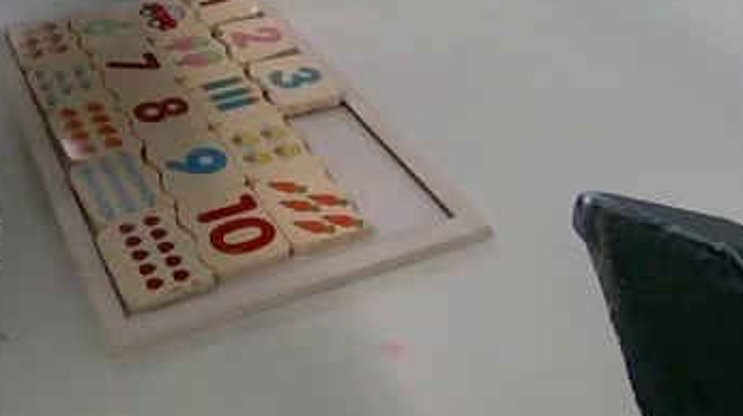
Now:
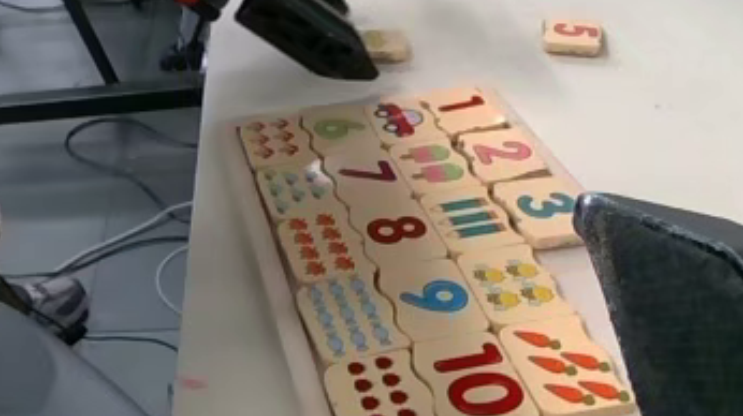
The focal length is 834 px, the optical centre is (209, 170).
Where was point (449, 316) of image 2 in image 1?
[210, 176]
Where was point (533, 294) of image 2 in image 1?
[284, 151]
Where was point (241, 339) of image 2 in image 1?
[18, 218]
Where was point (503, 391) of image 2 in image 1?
[258, 231]
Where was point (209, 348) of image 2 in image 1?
out of view
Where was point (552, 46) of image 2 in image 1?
out of view
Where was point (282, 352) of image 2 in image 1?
[58, 225]
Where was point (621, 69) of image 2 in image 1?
out of view
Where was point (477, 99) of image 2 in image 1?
out of view
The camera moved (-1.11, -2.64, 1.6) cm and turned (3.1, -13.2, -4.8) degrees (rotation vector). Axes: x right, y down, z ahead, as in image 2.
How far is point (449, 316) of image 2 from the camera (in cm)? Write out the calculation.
Same point in image 1: (210, 176)
Lens distortion: small
Without the rotation = (210, 176) rotated by (-3.1, 13.2, 4.8) degrees = (403, 230)
Disparity in y = 230 - 316 = -86 px
Pixels from centre = 230 - 170 = 60 px
Depth = (focal length * move down - pixels from centre * move ahead) / disparity = (834 * (-2.64) - 60 * 1.6) / (-86) = (-2201.76 - 96) / (-86) = -2297.76 / (-86) = 26.7 cm
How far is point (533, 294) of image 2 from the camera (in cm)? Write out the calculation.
Same point in image 1: (284, 151)
Lens distortion: small
Without the rotation = (284, 151) rotated by (-3.1, 13.2, 4.8) degrees = (485, 211)
Disparity in y = 211 - 294 = -83 px
Pixels from centre = 211 - 170 = 41 px
Depth = (focal length * move down - pixels from centre * move ahead) / disparity = (834 * (-2.64) - 41 * 1.6) / (-83) = (-2201.76 - 65.6) / (-83) = -2267.36 / (-83) = 27.3 cm
